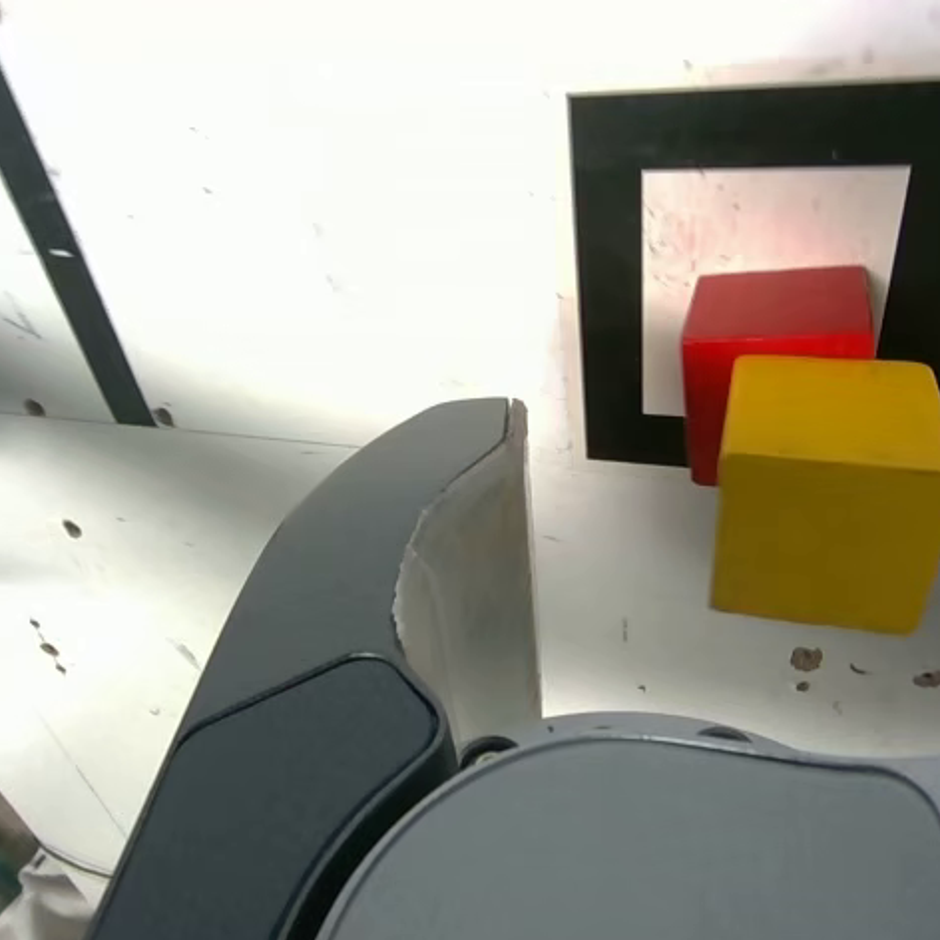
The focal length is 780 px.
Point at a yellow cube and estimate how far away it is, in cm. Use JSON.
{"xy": [841, 488], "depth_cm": 13.7}
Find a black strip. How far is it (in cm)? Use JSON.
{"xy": [46, 218], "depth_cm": 25.5}
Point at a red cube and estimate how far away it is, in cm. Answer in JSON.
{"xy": [773, 313], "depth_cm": 17.7}
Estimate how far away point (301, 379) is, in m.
0.263
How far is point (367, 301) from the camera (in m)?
0.238
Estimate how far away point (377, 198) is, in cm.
21.7
